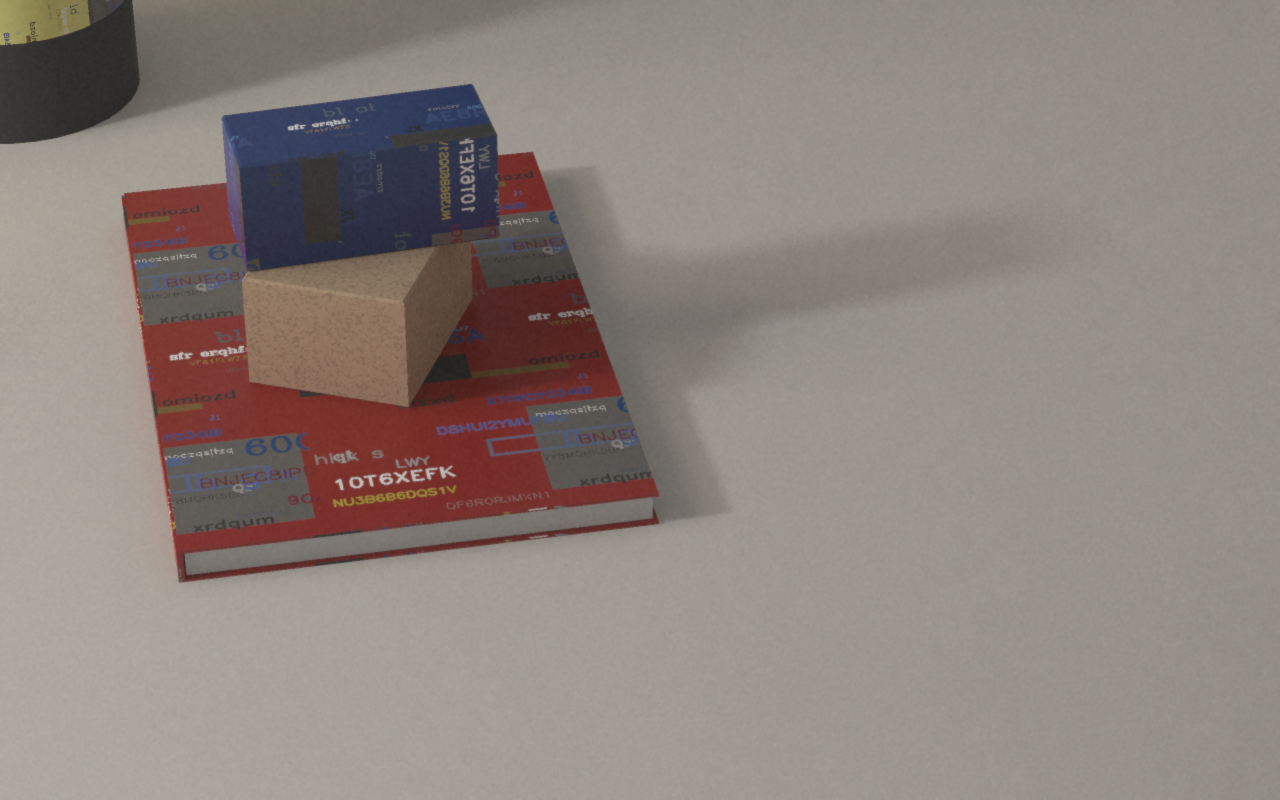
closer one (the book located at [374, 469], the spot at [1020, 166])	The book located at [374, 469].
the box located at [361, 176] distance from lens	39.0 in.
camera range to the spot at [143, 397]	40.6 in.
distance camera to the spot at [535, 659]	36.3 in.
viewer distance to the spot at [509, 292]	41.9 in.
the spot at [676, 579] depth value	37.5 in.
